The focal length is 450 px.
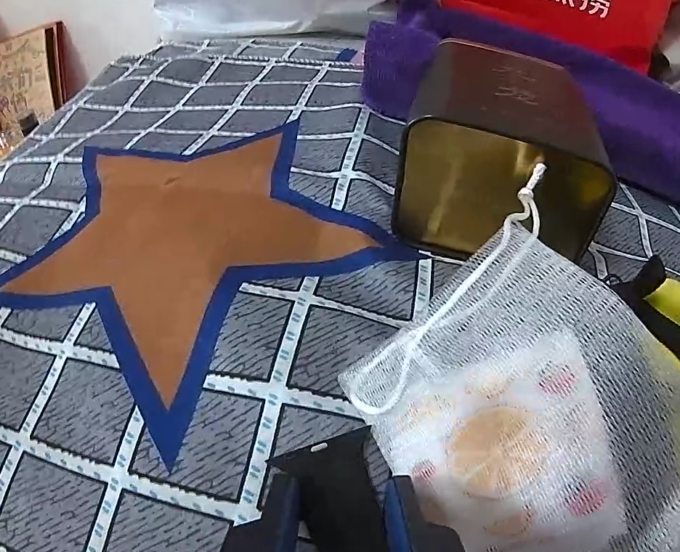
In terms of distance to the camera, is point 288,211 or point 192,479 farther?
point 288,211

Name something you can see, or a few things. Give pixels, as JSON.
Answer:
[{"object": "white net pouch", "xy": [537, 431]}]

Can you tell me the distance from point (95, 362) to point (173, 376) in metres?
0.033

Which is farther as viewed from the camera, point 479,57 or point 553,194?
point 479,57

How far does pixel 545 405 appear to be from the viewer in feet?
0.344

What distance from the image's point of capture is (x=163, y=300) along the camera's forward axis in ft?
0.532

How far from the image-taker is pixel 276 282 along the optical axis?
169mm

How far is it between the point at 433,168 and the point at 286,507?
125mm

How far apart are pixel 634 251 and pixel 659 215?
0.054 meters

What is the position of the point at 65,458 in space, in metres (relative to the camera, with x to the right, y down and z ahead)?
(-0.091, 0.055, 0.118)

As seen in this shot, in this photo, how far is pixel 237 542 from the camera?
0.257 ft

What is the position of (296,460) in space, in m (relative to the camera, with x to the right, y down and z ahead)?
(-0.013, 0.053, 0.121)

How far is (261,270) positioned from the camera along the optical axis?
0.173 m

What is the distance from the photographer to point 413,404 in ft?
0.410

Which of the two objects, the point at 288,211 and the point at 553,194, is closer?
the point at 553,194

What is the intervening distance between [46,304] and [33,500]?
8.4 centimetres

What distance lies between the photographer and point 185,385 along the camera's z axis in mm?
138

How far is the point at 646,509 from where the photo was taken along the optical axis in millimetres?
83
